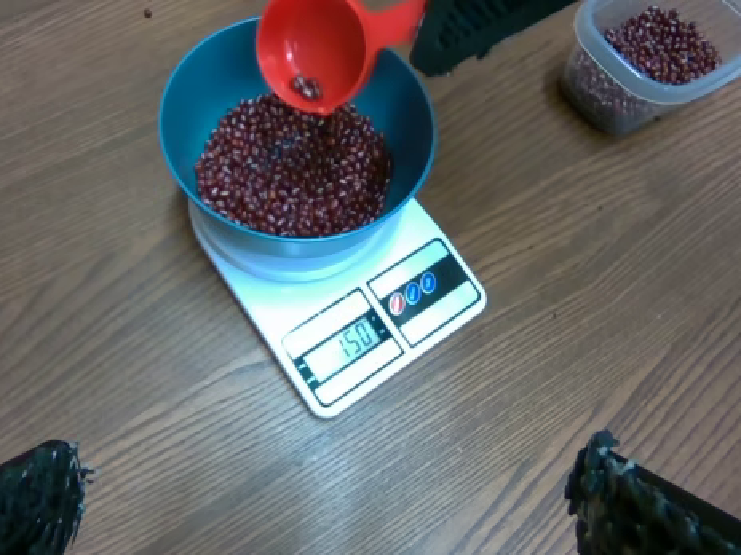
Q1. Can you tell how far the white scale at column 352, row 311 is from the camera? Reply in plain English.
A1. The distance from the camera to the white scale is 356 mm.

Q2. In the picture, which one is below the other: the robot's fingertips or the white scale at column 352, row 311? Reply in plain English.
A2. In the picture, the robot's fingertips are below the white scale at column 352, row 311.

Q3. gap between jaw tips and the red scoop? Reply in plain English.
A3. Right now, the red scoop is 242 mm from the gripper tips.

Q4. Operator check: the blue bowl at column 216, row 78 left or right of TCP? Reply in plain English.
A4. Relative to my fingers, the blue bowl is on my left.

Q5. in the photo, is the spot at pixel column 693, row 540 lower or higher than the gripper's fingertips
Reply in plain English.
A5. The spot at pixel column 693, row 540 is lower in the photo.

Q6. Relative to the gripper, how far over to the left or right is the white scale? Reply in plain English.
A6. Lining my fingers up with the white scale takes a sideways move of 13 mm right.

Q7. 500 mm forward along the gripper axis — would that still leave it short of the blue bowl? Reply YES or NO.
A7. NO

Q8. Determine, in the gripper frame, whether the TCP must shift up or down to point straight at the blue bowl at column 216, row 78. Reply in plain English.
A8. In the gripper's frame, pointing straight at the blue bowl at column 216, row 78 requires the gripper to move up.

